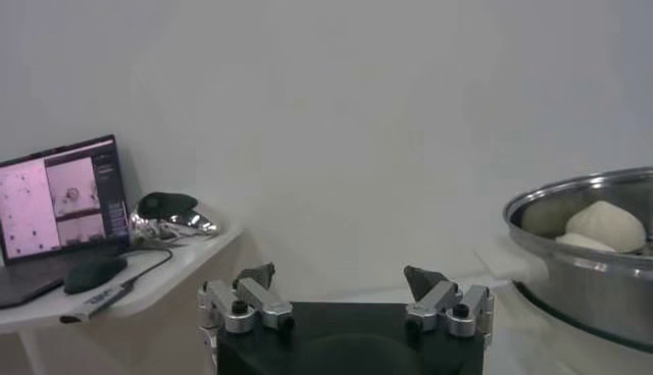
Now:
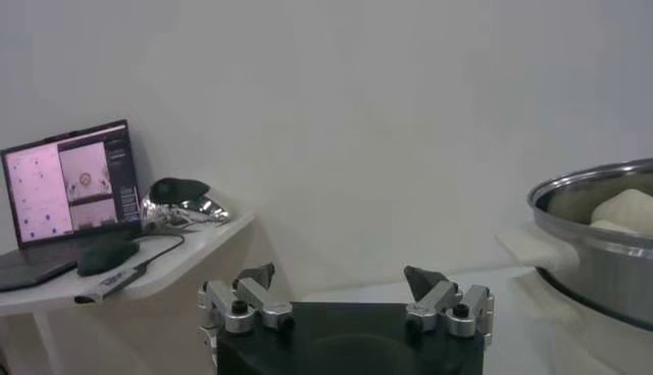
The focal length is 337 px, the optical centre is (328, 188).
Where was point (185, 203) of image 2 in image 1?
[173, 217]
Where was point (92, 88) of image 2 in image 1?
[79, 103]
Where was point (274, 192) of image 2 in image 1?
[263, 204]
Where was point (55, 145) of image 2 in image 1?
[42, 160]
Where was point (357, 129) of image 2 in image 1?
[343, 142]
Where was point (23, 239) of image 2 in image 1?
[10, 256]
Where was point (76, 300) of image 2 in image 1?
[61, 319]
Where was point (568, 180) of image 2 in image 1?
[542, 193]
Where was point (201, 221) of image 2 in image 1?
[190, 235]
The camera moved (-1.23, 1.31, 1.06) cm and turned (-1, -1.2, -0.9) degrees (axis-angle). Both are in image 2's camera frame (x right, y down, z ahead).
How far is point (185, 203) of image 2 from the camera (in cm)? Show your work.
In image 1: (173, 217)
Lens distortion: small
Without the rotation = (173, 217) rotated by (1, 1.2, 0.9) degrees = (181, 208)
Parallax in y = 208 - 203 = 5 px, too small to triangulate
Estimated depth ~ 68.4 cm
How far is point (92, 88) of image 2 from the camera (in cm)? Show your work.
In image 1: (79, 103)
Lens distortion: small
Without the rotation = (79, 103) rotated by (1, 1.2, 0.9) degrees = (90, 94)
Parallax in y = 94 - 88 = 6 px, too small to triangulate
Estimated depth ~ 76.7 cm
